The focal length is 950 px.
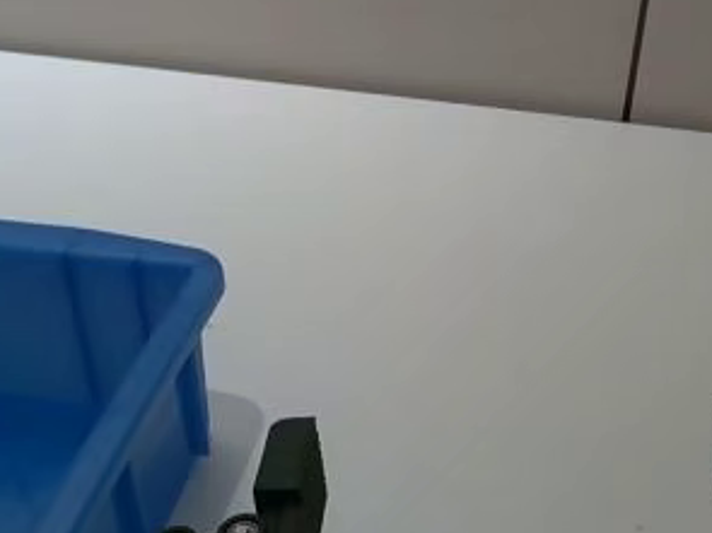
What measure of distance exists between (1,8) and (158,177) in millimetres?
188

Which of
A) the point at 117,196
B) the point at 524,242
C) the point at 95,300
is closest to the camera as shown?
the point at 95,300

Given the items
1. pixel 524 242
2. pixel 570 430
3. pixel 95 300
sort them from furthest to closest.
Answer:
pixel 524 242 > pixel 570 430 > pixel 95 300

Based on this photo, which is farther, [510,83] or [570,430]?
[510,83]

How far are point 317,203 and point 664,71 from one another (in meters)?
0.219

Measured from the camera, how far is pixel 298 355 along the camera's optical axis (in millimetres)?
393

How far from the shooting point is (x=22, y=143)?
20.28 inches

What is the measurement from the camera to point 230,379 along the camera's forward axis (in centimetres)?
38.2

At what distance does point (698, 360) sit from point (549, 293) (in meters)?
0.072

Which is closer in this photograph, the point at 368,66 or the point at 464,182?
the point at 464,182

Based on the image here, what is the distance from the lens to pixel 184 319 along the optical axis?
301 millimetres

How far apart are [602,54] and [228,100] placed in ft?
0.707

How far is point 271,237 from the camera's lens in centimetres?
45.4

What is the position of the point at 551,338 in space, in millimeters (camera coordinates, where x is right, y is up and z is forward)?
(83, -31, 401)

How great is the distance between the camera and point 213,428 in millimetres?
362

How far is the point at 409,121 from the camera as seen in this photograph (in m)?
0.531

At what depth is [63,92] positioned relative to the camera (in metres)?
0.555

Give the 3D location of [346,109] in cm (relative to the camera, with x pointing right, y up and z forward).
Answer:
(-0.5, 9.0, 54.3)

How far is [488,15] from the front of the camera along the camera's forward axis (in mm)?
530

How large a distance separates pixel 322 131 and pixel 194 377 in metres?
0.234

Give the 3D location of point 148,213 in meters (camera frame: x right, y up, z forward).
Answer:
(-0.097, 0.026, 0.470)

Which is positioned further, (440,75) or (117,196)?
(440,75)

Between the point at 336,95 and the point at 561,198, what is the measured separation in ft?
0.506
